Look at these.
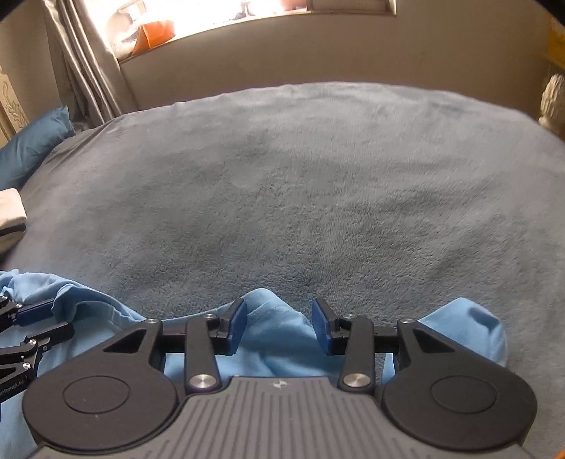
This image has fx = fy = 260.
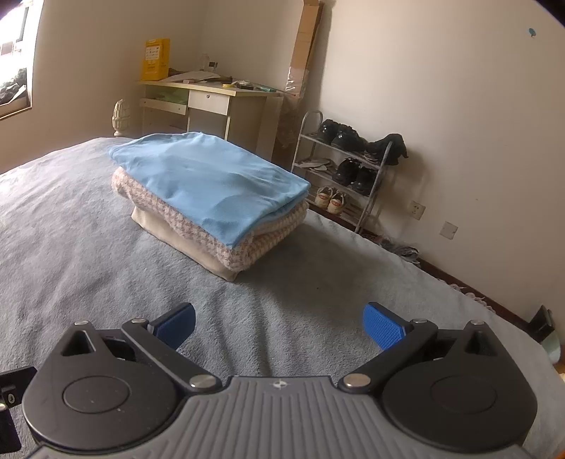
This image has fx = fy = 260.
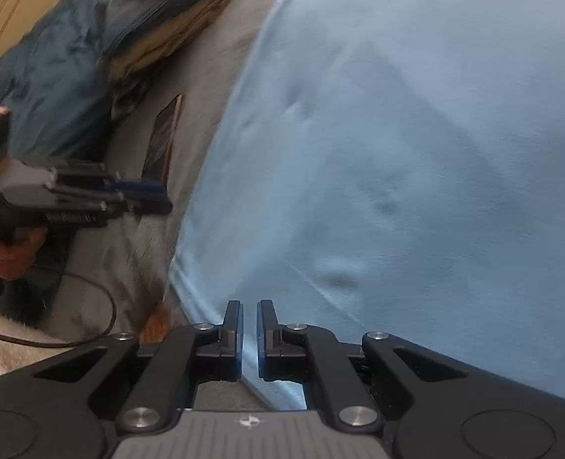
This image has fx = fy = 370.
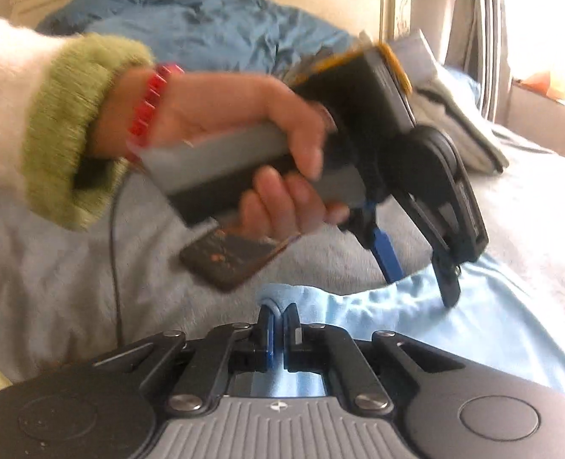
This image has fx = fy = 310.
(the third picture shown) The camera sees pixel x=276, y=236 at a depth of 24 centimeters.
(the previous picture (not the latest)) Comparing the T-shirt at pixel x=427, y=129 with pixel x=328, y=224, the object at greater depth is pixel x=328, y=224.
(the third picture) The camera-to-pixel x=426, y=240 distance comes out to 17 centimeters.
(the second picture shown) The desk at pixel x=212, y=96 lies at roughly 108 centimeters from the camera.
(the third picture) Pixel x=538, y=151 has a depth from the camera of 13 centimeters.
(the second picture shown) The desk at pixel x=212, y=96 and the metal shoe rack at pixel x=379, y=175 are 86 centimeters apart.
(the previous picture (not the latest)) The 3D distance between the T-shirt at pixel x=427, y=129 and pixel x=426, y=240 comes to 6 centimeters.
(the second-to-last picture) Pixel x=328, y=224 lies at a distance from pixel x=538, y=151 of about 12 centimeters.
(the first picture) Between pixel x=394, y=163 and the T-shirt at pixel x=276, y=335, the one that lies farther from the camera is pixel x=394, y=163.
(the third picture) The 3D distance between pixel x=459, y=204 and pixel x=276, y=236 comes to 12 centimeters.
